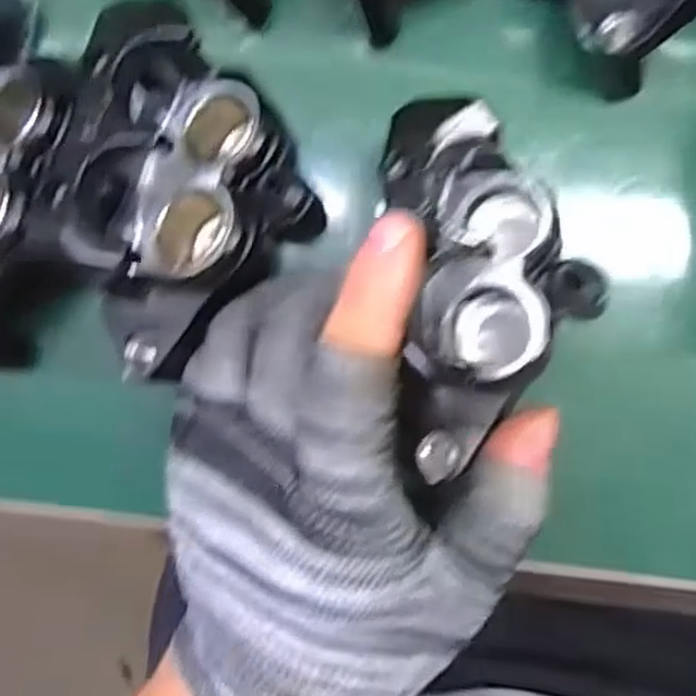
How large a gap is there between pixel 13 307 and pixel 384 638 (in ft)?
0.491

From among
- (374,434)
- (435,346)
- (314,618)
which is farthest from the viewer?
(435,346)

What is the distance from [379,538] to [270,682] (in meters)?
0.060

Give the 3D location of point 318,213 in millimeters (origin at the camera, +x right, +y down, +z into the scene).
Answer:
(-10, -44, 237)

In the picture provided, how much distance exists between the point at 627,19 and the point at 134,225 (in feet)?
0.548

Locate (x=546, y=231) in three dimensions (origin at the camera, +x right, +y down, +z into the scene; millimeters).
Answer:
(59, -35, 224)

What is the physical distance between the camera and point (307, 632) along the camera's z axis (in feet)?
0.693

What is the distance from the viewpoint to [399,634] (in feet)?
0.710

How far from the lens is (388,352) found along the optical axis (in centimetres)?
18.7

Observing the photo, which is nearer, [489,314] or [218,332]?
[218,332]

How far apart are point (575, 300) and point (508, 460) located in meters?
0.051

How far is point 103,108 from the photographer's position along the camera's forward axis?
0.197 m

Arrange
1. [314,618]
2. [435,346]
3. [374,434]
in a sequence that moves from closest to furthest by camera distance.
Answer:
[374,434] < [314,618] < [435,346]

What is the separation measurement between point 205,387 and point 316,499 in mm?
50

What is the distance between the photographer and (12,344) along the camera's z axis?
0.818 feet

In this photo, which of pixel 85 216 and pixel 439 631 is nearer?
pixel 85 216

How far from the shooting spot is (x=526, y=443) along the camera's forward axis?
22.8 centimetres

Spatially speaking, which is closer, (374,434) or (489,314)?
(374,434)

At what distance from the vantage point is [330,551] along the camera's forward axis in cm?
20.0

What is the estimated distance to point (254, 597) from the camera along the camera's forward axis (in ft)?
0.706

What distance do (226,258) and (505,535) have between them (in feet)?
0.372

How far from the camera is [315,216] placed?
0.237 meters

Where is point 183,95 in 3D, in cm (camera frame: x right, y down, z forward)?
(-5.3, -8.1, 22.9)
